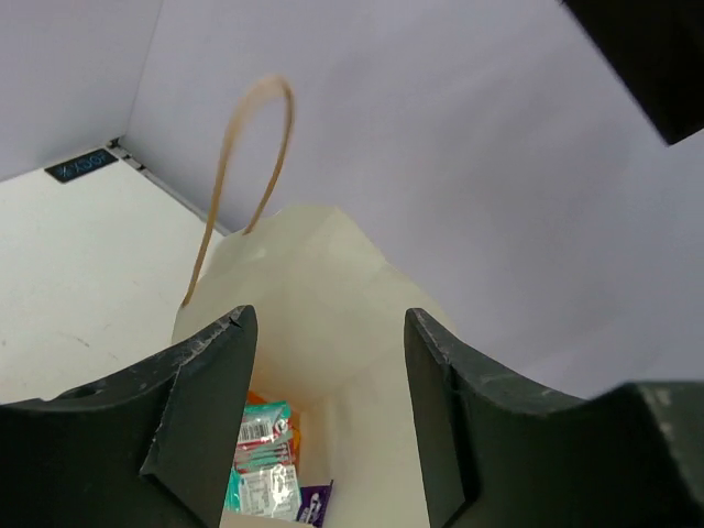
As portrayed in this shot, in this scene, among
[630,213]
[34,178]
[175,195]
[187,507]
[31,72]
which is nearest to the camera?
[187,507]

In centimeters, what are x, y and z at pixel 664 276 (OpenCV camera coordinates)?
(42.8, 1.1, 56.9)

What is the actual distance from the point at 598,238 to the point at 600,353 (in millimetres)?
206

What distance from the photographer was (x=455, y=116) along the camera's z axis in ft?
1.831

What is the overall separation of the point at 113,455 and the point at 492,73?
0.568 meters

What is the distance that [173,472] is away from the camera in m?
0.081

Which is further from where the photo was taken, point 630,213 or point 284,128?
point 284,128

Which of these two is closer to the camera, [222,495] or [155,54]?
[222,495]

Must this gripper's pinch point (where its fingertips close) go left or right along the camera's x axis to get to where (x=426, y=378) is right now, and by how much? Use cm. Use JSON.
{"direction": "right", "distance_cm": 2.6}

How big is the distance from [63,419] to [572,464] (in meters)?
0.057

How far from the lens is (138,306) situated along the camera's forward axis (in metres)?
0.543

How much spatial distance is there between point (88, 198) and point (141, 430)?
25.40 inches

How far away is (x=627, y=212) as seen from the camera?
543mm

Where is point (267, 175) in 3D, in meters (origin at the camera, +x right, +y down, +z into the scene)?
(-0.121, -0.148, 0.689)

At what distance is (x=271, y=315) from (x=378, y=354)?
0.380 feet

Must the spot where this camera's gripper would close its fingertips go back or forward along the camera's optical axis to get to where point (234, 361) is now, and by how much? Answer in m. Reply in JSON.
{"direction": "back", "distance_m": 0.025}

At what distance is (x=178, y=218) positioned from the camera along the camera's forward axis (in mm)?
676

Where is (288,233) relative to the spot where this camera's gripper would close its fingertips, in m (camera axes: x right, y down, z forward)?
(-0.037, -0.044, 0.188)

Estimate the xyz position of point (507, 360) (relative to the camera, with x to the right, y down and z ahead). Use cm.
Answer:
(27.8, 15.6, 72.8)

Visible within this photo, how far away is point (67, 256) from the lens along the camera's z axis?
0.533 meters

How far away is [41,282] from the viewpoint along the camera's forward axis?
1.628 feet

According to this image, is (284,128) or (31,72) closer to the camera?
(31,72)

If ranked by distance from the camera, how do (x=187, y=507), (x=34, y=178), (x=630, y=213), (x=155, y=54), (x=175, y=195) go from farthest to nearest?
1. (x=175, y=195)
2. (x=155, y=54)
3. (x=34, y=178)
4. (x=630, y=213)
5. (x=187, y=507)

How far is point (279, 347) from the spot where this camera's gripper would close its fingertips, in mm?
315

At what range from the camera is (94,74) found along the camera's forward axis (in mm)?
579

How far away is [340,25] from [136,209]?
389 millimetres

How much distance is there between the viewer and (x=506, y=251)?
63.2 cm
